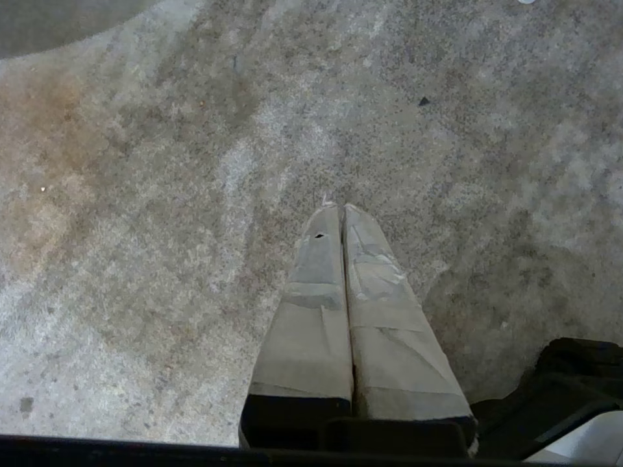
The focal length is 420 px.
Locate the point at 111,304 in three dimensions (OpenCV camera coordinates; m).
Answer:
(-0.276, 0.098, 0.565)

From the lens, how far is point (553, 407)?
35.1 centimetres

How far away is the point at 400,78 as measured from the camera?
56.1 cm

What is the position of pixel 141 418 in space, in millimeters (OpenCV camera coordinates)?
(-239, 258, 571)

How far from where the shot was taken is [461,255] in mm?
569

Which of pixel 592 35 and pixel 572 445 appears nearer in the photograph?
pixel 572 445

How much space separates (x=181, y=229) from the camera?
1.849 feet

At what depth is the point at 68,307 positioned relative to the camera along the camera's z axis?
565 mm

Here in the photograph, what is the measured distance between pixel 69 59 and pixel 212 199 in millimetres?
270

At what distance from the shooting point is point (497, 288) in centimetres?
57.1

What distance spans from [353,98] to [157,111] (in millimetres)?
263

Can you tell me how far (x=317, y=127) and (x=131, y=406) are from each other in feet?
1.514

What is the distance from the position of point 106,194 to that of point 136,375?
252mm

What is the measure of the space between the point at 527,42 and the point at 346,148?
27.6 cm

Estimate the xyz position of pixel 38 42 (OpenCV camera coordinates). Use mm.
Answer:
(-370, -258, 556)

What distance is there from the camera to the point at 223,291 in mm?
567

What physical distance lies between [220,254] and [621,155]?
55.0 cm

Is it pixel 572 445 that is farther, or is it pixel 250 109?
pixel 250 109

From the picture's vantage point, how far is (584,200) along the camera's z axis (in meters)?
0.568

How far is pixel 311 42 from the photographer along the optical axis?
1.833ft
